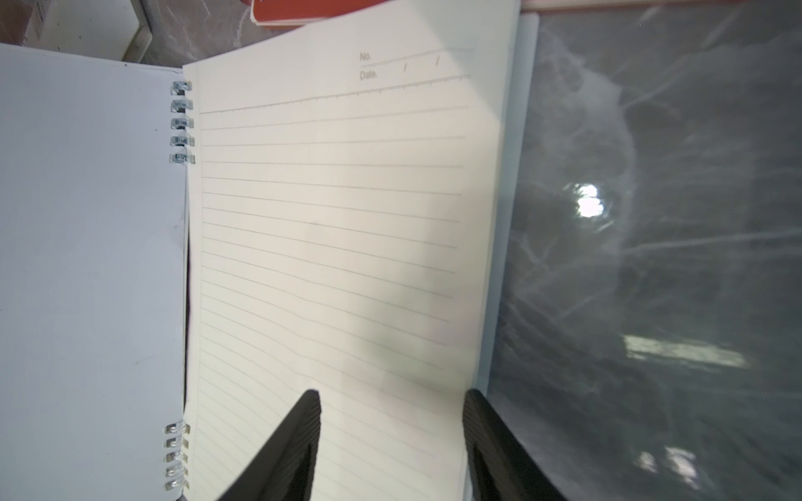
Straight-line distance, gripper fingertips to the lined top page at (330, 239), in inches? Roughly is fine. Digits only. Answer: 3
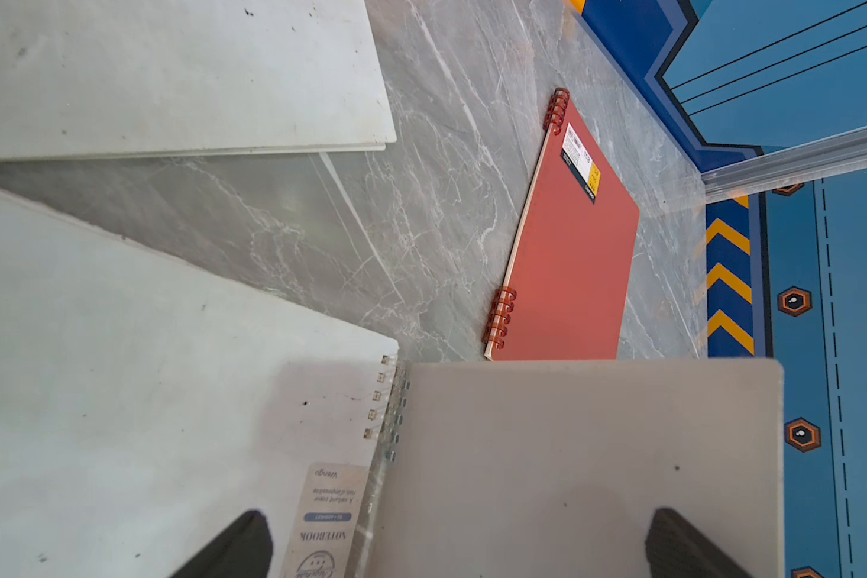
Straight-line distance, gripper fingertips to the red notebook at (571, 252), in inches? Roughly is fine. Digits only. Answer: 12
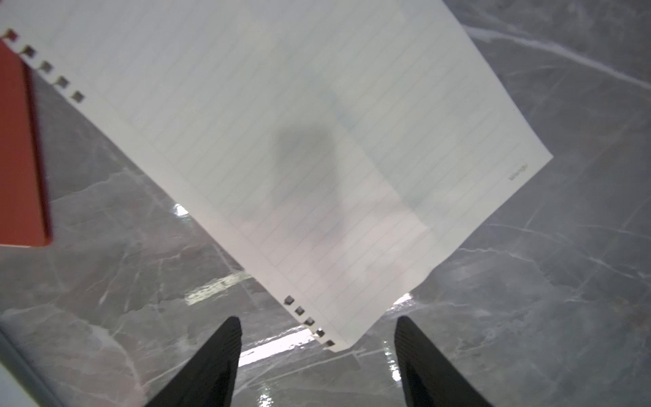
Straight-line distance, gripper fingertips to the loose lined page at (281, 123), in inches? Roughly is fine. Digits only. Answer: 4
